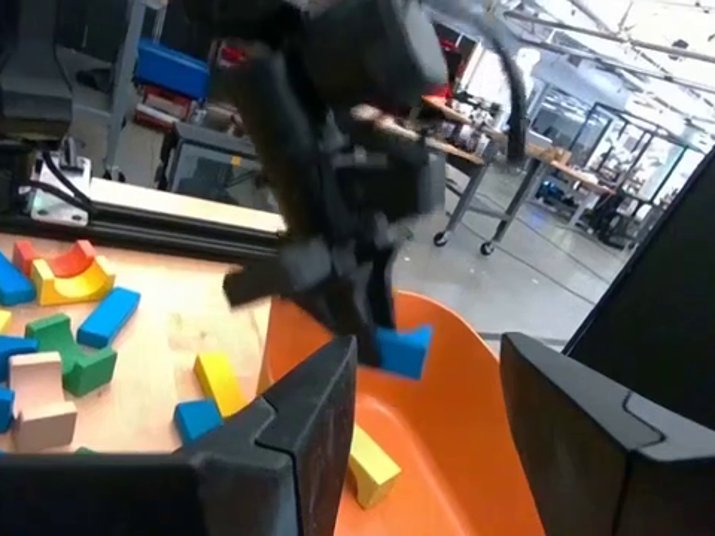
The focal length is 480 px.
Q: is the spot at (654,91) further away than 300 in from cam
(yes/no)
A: no
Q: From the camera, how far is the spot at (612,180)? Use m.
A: about 5.040 m
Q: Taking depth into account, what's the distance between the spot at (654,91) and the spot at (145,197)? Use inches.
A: about 223.2 in
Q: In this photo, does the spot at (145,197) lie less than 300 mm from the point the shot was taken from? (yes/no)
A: no
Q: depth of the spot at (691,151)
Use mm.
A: about 4690 mm
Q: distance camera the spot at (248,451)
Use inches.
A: about 2.3 in
